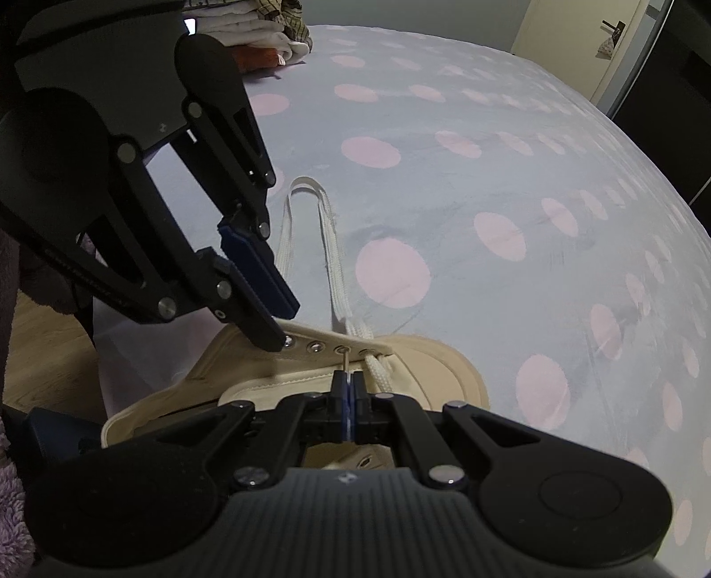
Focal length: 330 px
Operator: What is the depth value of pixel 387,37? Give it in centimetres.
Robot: 76.2 centimetres
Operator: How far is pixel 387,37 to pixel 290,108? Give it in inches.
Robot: 25.2 inches
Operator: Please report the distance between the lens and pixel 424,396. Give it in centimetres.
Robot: 17.0 centimetres
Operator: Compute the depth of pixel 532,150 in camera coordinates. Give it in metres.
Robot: 0.502 metres
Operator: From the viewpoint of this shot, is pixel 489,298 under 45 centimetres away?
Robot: yes
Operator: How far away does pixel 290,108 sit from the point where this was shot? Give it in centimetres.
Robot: 42.4 centimetres
